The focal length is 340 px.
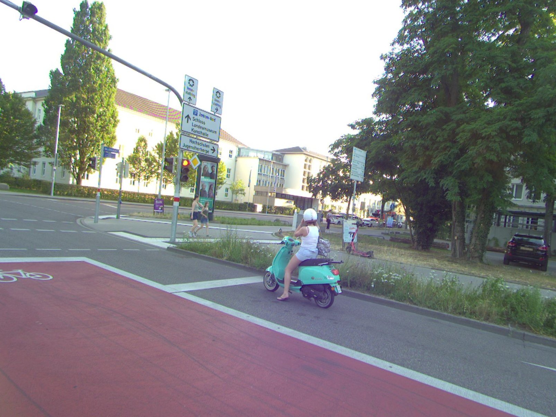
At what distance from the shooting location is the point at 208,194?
967 inches

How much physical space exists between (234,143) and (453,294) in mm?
72448

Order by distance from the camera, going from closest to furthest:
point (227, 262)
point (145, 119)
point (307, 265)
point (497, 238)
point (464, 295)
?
point (307, 265)
point (464, 295)
point (227, 262)
point (497, 238)
point (145, 119)

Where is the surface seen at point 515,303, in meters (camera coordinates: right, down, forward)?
(4.58, 1.78, 6.29)

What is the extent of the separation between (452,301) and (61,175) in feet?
188

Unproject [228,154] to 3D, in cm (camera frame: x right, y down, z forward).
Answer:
(-1073, -1120, 7548)

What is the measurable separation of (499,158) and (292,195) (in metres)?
52.3

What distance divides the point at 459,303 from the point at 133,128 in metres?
59.2

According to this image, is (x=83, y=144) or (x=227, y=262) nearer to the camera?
(x=227, y=262)

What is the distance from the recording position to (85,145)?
3871 cm

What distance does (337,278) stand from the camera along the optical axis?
5.95 meters

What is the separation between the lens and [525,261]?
15.7m

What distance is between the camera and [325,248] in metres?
6.44

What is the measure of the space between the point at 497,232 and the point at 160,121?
53231mm

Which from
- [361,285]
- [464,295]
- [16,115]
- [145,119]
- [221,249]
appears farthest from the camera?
[145,119]

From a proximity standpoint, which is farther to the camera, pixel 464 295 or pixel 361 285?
pixel 361 285

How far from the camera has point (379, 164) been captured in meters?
19.4

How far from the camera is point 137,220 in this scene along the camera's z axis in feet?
69.6

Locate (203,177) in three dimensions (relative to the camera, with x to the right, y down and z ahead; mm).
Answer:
(-5159, -2048, 24445)

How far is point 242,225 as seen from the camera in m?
24.8

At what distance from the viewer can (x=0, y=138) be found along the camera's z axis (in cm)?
3839

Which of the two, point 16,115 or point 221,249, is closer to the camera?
point 221,249

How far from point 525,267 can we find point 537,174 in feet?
23.5
